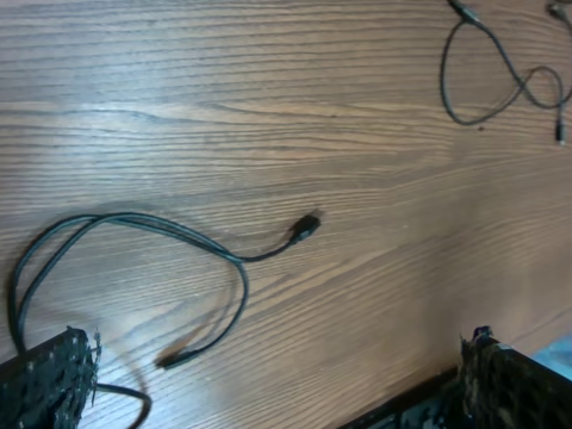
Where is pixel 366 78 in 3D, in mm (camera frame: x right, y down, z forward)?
(83, -140, 398)

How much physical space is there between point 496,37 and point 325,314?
0.42 metres

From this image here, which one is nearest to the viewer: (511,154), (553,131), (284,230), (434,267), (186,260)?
(186,260)

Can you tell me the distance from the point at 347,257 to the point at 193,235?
175 millimetres

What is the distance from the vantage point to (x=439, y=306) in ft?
1.70

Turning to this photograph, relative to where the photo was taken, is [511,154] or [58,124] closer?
[58,124]

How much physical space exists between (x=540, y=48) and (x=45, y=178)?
0.64m

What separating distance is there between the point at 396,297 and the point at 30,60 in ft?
1.39

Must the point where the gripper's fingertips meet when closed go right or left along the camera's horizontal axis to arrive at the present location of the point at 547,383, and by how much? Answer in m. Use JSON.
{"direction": "right", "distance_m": 0.049}

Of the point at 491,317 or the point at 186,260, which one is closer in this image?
the point at 186,260

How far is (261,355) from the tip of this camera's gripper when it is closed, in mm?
306

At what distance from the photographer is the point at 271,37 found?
1.106ft

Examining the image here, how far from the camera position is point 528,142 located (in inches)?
22.56

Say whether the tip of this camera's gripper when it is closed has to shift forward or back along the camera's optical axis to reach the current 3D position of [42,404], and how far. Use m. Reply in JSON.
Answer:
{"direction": "back", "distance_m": 0.017}

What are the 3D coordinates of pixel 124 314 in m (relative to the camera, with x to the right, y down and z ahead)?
(-0.129, 0.079, 0.307)

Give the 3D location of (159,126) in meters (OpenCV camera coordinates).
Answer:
(-0.099, -0.068, 0.300)

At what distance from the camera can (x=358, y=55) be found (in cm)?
38.8

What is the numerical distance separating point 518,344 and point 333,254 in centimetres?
45.1

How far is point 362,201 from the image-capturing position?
0.42m

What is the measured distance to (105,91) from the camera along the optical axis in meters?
0.28

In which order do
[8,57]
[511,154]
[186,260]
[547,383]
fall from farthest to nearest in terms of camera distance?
[511,154]
[186,260]
[8,57]
[547,383]

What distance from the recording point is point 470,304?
55.4 cm

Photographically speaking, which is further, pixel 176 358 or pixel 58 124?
pixel 176 358

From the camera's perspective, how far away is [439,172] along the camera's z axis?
0.48m

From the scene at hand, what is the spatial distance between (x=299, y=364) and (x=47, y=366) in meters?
0.36

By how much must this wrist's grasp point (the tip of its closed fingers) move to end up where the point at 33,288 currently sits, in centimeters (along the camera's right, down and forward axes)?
(-17.4, 1.8, 17.2)

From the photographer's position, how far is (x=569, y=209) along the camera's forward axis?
2.196 ft
